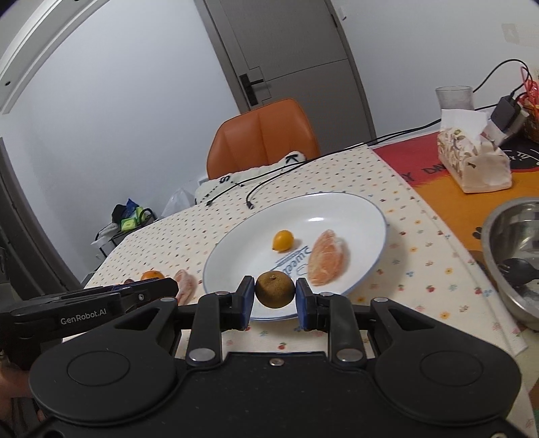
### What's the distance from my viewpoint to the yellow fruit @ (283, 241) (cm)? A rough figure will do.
31cm

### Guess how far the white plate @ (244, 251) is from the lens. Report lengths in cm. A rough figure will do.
33cm

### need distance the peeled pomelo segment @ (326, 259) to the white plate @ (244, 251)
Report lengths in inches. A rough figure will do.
5in

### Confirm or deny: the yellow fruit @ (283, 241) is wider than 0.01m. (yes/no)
yes

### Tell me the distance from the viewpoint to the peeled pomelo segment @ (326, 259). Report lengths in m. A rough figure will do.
0.24m

